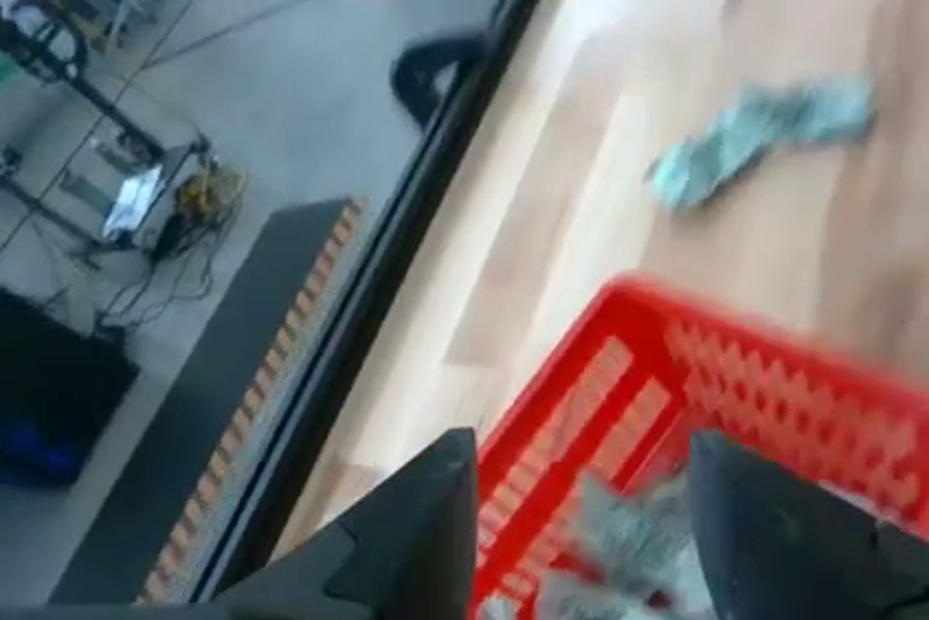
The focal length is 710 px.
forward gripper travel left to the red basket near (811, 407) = 0.07m.
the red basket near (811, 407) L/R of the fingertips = Right.
